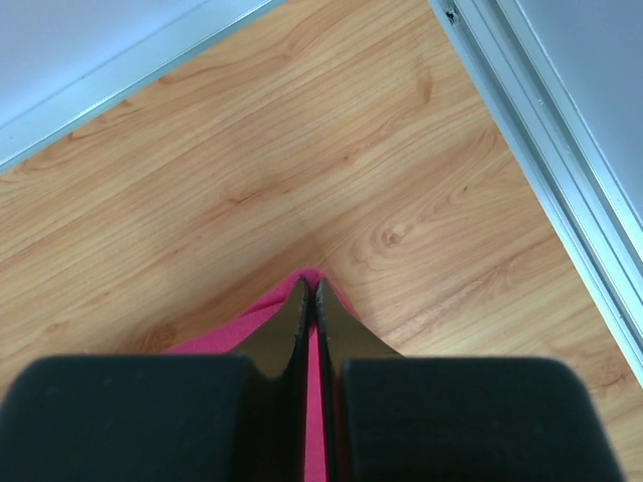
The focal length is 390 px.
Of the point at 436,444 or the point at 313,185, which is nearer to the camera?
the point at 436,444

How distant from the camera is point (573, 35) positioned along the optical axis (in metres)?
0.220

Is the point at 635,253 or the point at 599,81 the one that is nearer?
the point at 599,81

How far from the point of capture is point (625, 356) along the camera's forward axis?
8.53 inches

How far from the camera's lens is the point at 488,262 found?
22.1 centimetres

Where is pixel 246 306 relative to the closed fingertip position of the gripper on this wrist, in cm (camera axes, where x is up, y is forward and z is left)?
(-2.0, 8.3, 4.1)

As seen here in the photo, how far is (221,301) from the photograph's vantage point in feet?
0.766

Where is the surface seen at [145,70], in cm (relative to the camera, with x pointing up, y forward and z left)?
(10.3, 23.7, 10.5)

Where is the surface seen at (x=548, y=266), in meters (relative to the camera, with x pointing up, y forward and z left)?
(-0.015, 0.219, -0.131)

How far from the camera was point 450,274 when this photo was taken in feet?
0.731

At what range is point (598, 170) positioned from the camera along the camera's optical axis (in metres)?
0.250

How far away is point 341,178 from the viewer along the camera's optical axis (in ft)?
0.744

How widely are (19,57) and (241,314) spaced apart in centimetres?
18.8

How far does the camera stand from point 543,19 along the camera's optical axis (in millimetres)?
231

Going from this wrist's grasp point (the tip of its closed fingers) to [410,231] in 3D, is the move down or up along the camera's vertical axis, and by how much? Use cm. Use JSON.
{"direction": "up", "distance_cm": 2.5}

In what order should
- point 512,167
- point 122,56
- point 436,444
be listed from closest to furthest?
1. point 436,444
2. point 512,167
3. point 122,56

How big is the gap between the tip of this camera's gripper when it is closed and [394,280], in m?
0.089

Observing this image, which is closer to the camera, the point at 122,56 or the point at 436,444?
the point at 436,444

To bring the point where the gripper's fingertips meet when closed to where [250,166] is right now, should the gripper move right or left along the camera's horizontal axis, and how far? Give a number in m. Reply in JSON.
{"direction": "left", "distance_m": 0.038}

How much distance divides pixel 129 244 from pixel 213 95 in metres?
0.104

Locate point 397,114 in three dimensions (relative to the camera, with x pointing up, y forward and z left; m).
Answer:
(0.072, 0.224, -0.046)

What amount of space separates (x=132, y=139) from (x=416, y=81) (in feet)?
0.568

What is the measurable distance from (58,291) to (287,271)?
0.478 feet

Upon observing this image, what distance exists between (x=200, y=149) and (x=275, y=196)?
2.13 inches

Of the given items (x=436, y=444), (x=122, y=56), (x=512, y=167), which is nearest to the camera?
(x=436, y=444)

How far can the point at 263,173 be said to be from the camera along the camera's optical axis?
230 millimetres

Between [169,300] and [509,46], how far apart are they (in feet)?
0.852
